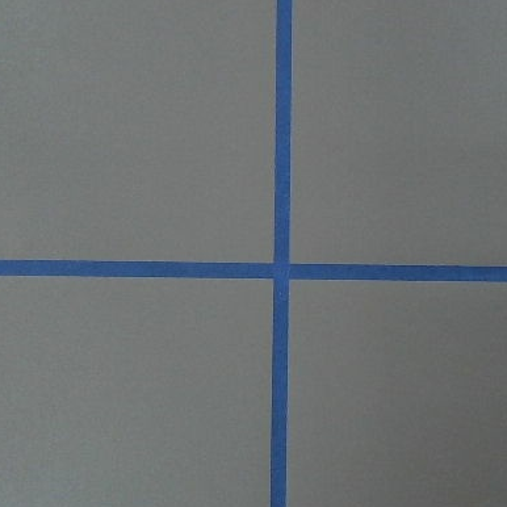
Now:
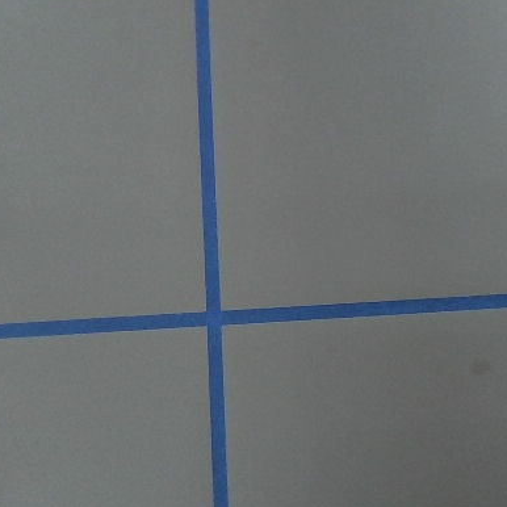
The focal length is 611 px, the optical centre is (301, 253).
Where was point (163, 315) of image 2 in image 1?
[226, 264]
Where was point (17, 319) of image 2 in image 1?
[68, 257]
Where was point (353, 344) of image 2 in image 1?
[431, 310]
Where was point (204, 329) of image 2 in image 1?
[270, 281]
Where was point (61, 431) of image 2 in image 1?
[109, 380]
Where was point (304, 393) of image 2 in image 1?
[373, 359]
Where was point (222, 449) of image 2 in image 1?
[281, 412]
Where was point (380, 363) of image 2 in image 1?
[458, 332]
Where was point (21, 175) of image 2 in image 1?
[78, 99]
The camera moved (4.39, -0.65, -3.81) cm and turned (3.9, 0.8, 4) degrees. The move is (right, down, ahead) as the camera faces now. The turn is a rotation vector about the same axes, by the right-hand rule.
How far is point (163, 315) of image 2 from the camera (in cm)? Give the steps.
Same point in image 1: (226, 264)
Lens distortion: small
Corrected for the turn = (226, 264) rotated by (-3.9, -0.8, -4) degrees = (219, 311)
Parallax in x = 219 - 163 = 56 px
Pixels from centre = 219 - 301 = -82 px
Depth = (focal length × move right - pixels from centre × move ahead) / parallax = (611 × 4.39 - (-82) × (-3.81)) / 56 = (2682.29 - 312.42) / 56 = 2369.87 / 56 = 42.3 cm
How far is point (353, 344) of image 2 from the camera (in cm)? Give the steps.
Same point in image 1: (431, 310)
Lens distortion: small
Corrected for the turn = (431, 310) rotated by (-3.9, -0.8, -4) degrees = (428, 343)
Parallax in x = 428 - 353 = 75 px
Pixels from centre = 428 - 301 = 127 px
Depth = (focal length × move right - pixels from centre × move ahead) / parallax = (611 × 4.39 - 127 × (-3.81)) / 75 = (2682.29 - (-483.87)) / 75 = 3166.16 / 75 = 42.2 cm
